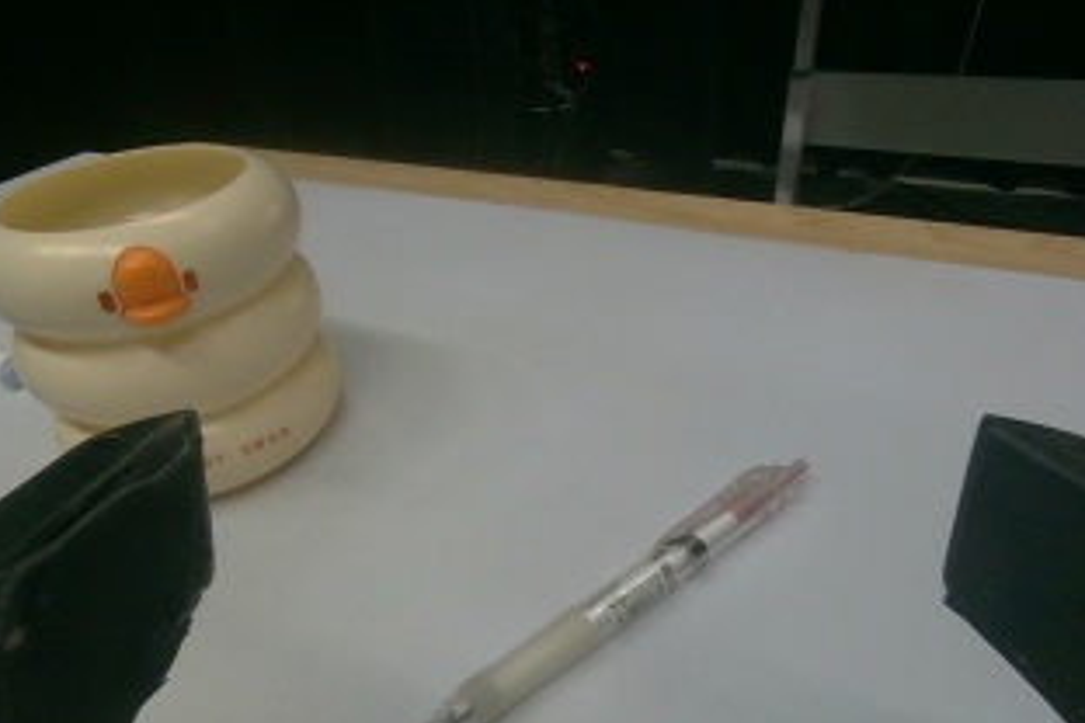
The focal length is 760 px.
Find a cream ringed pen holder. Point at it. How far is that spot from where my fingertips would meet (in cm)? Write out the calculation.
Where the fingertips would meet: at (559, 443), depth ≈ 11.2 cm
Cream ringed pen holder: at (144, 276), depth ≈ 21.0 cm
Ahead = object depth - fingertip depth = 21.0 - 11.2 = 9.8 cm
Right of the fingertips ≈ -10.8 cm
Down from the fingertips ≈ -4.1 cm
Straight-line distance = √(ahead² + right² + down²) = √(9.8² + (-10.8)² + (-4.1)²) = 15.1 cm
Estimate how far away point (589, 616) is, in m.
0.201
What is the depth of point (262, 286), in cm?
24.1
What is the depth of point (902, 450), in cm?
25.6
